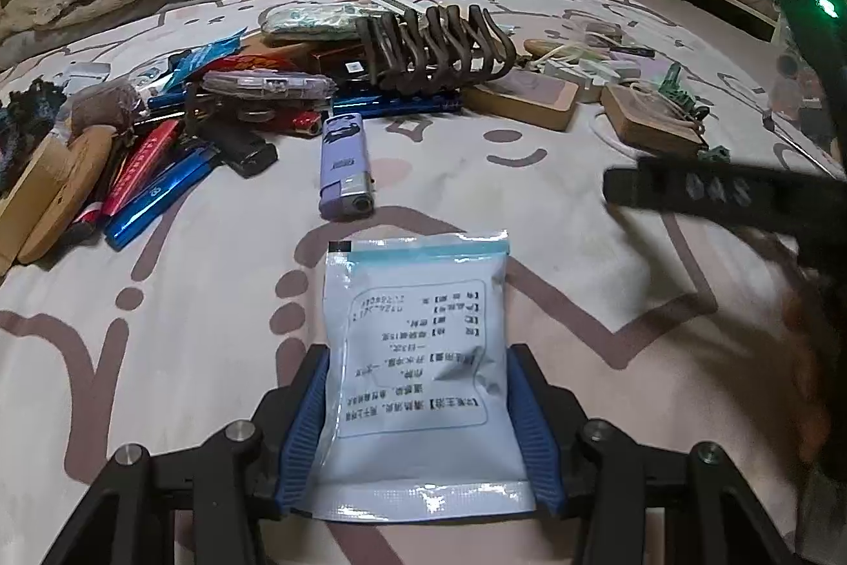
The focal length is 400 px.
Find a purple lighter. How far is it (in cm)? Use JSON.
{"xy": [346, 183], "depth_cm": 17.0}
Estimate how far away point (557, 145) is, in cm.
21.5
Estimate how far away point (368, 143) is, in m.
0.209
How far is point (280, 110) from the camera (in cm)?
21.7
